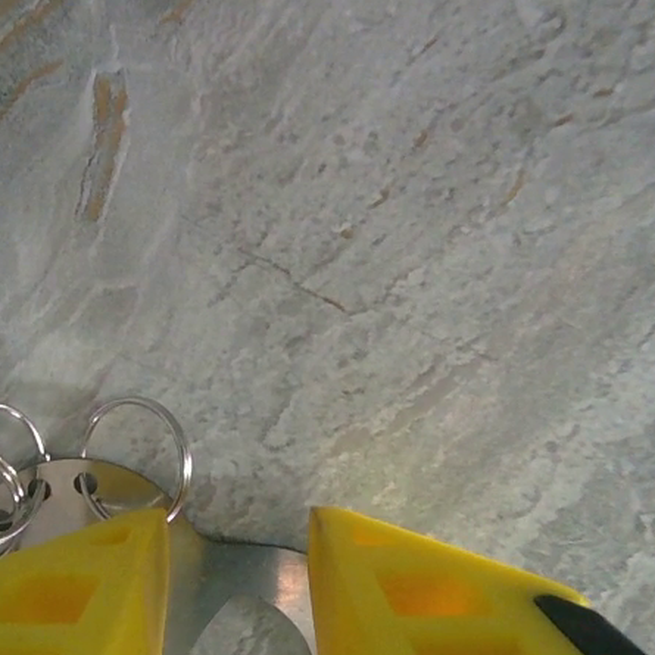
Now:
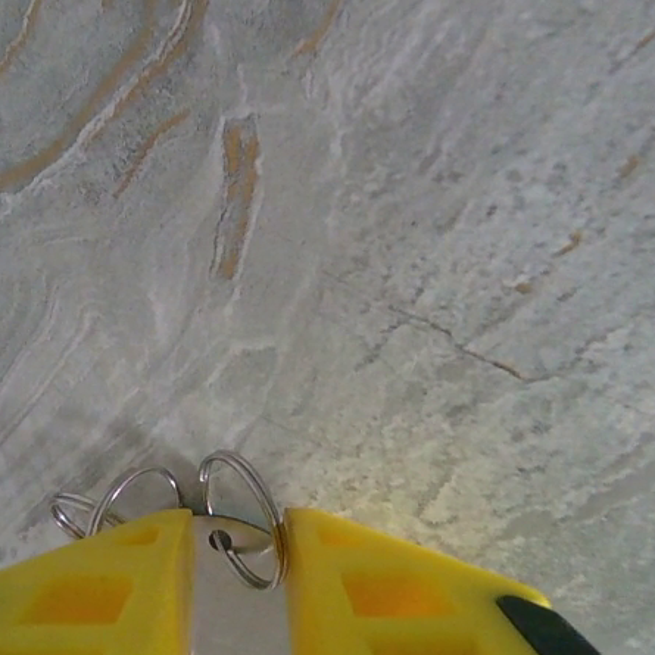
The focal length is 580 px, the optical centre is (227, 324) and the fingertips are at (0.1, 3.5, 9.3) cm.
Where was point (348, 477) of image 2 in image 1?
[199, 409]
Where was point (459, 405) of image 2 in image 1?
[296, 337]
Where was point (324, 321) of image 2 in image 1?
[181, 262]
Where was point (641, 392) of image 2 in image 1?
[433, 320]
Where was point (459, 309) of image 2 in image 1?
[297, 252]
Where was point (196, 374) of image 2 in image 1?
[58, 314]
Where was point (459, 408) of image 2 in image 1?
[297, 339]
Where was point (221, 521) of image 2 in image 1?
[88, 464]
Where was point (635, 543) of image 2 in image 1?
[430, 449]
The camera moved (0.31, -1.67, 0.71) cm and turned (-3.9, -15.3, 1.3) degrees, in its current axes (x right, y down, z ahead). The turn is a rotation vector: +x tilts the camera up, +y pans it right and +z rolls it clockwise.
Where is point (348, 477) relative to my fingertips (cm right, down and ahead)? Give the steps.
Match in image 1: (199, 409)
Lens distortion: small
Without the rotation = (199, 409) rotated by (3.9, 15.3, -1.3) degrees = (357, 369)
Shift in y = 369 - 477 = -108 px
Pixels from centre = 369 - 324 = 45 px
Depth = (focal length × move down - pixels from centre × move ahead) / shift = (580 × (-1.67) - 45 × 0.71) / (-108) = (-968.6 - 31.95) / (-108) = -1000.55 / (-108) = 9.3 cm
Right of the camera = (x - centre x) × depth / focal length = (348 - 227) × 9.3 / 580 = 1.9 cm
Down from the camera = (y - centre y) × depth / focal length = (477 - 324) × 9.3 / 580 = 2.5 cm
Offset = (right, down, depth) - fingertips = (1.9, 2.5, 9.3) - (0.1, 3.5, 9.3) = (1.8, -1.0, 0.0) cm
Between the fingers? yes
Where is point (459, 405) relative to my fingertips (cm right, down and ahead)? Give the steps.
Match in image 1: (296, 337)
Lens distortion: small
Without the rotation = (296, 337) rotated by (3.9, 15.3, -1.3) degrees = (462, 293)
Shift in y = 293 - 405 = -112 px
Pixels from centre = 293 - 324 = -31 px
Depth = (focal length × move down - pixels from centre × move ahead) / shift = (580 × (-1.67) - (-31) × 0.71) / (-112) = (-968.6 - (-22.01)) / (-112) = -946.59 / (-112) = 8.5 cm
Right of the camera = (x - centre x) × depth / focal length = (459 - 227) × 8.5 / 580 = 3.4 cm
Down from the camera = (y - centre y) × depth / focal length = (405 - 324) × 8.5 / 580 = 1.2 cm
Offset = (right, down, depth) - fingertips = (3.4, 1.2, 8.5) - (0.1, 3.5, 9.3) = (3.3, -2.3, -0.8) cm
Between the fingers? no
